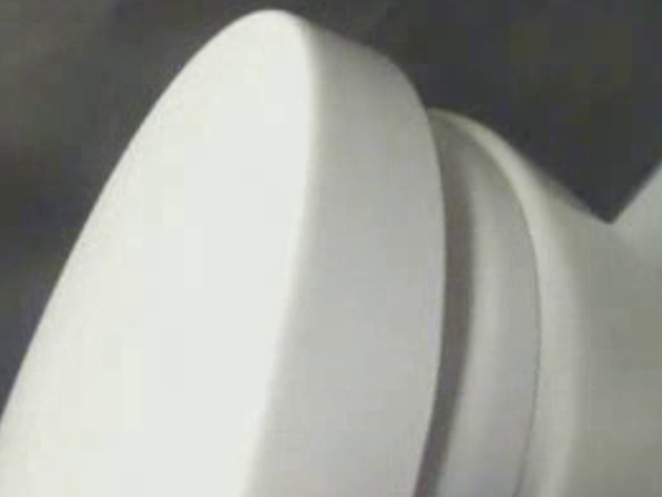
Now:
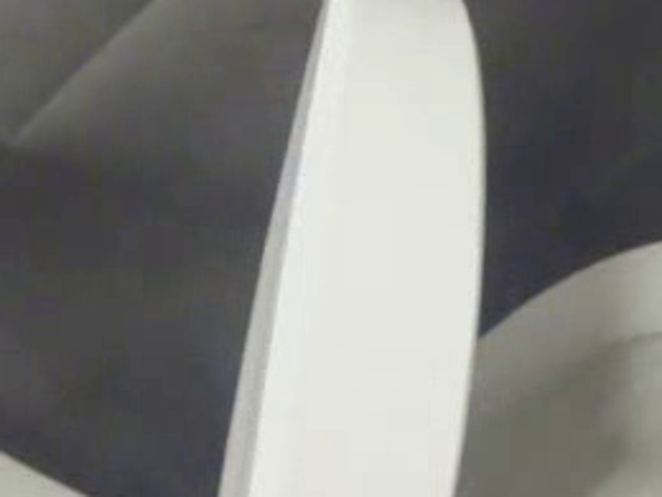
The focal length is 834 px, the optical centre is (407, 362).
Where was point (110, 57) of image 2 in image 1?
out of view
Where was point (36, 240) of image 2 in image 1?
out of view
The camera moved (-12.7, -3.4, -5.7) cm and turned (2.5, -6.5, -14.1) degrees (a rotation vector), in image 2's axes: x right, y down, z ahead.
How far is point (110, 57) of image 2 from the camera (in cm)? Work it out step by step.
Match in image 1: out of view, so can't triangulate
Depth by eye: about 59.6 cm
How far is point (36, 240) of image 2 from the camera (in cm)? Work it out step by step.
Match in image 1: out of view, so can't triangulate
Depth by eye: about 69.6 cm
